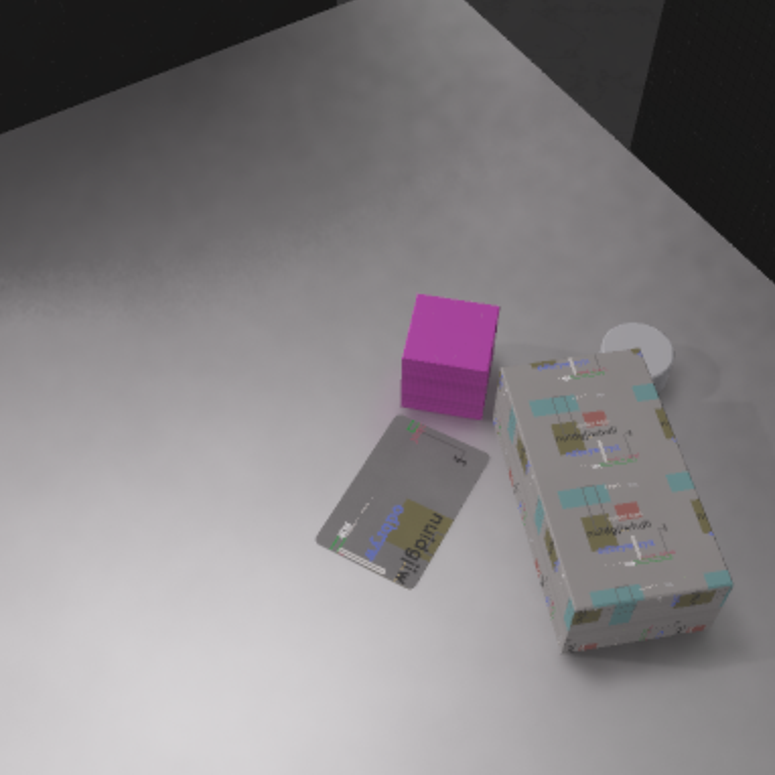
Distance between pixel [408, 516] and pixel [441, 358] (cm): 8
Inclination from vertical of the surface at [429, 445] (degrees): 90
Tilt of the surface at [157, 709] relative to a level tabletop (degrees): 0
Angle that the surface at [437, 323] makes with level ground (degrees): 0
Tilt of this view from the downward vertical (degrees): 36
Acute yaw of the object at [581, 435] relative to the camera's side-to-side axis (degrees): 79
